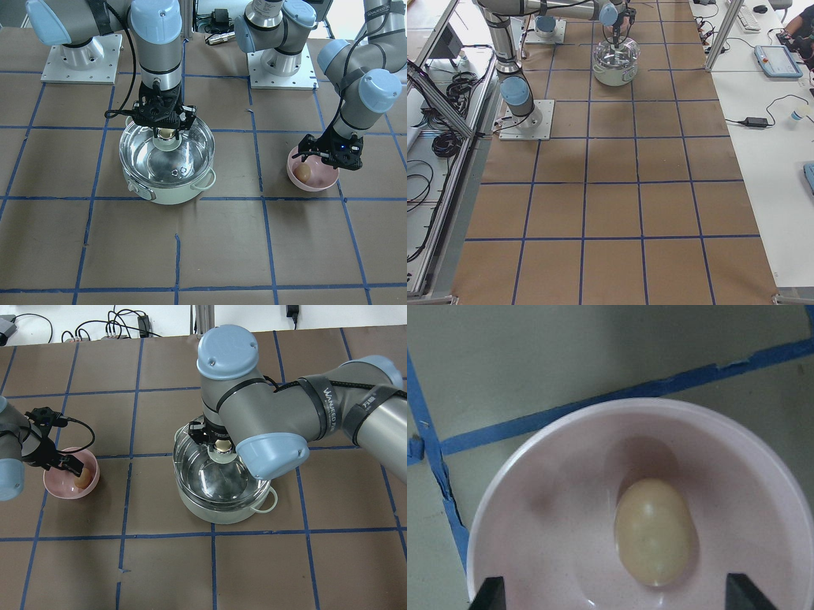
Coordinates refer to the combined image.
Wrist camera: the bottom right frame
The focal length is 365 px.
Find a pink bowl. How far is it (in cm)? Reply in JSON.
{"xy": [551, 523], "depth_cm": 20.7}
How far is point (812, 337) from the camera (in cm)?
20.6
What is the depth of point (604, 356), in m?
0.209
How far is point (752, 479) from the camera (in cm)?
16.9
